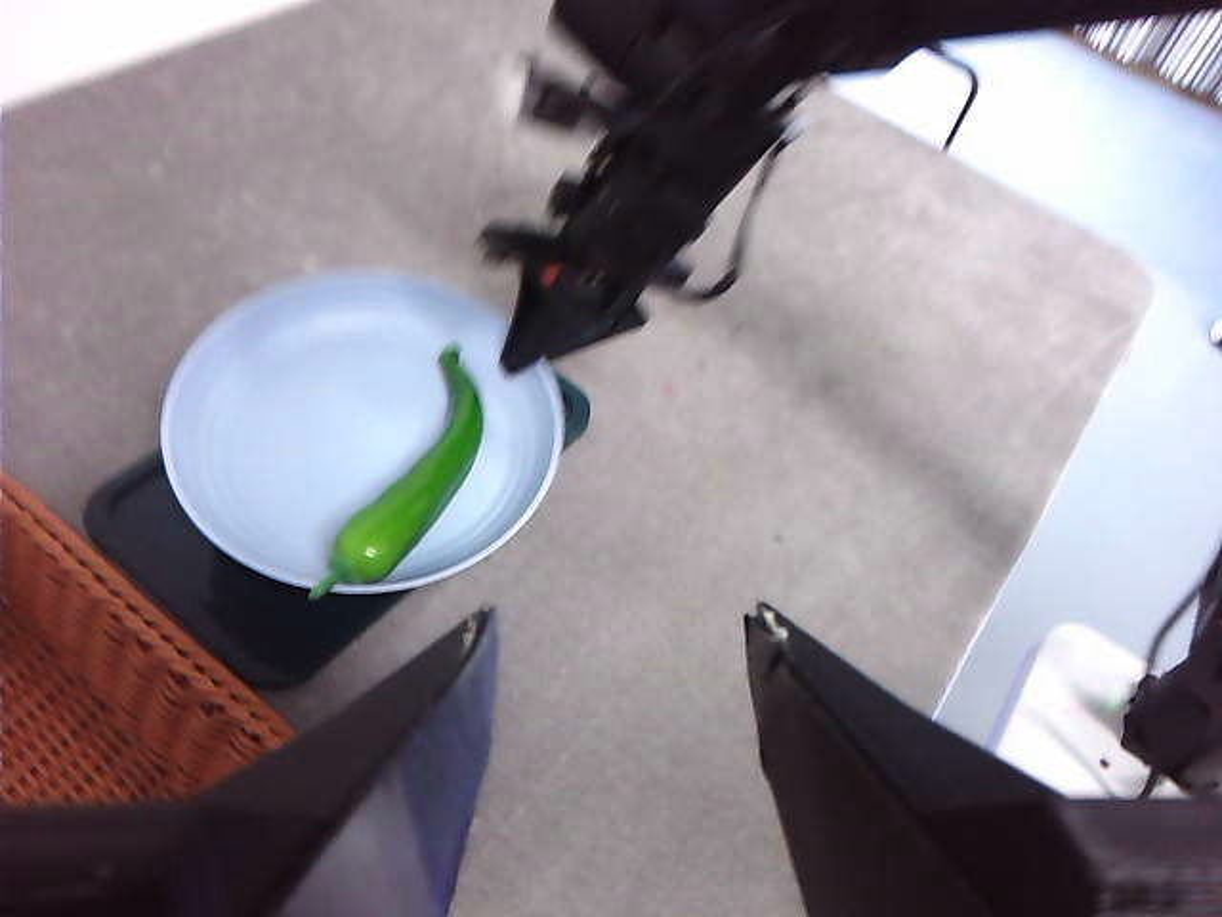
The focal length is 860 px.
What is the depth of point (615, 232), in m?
0.392
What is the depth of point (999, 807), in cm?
6.3
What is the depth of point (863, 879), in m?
0.088
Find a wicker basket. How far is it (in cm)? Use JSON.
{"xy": [121, 711], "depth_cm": 40.0}
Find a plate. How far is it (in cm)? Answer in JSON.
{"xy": [308, 396], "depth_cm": 50.5}
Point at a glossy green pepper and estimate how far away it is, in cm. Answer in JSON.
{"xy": [384, 530], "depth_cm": 43.4}
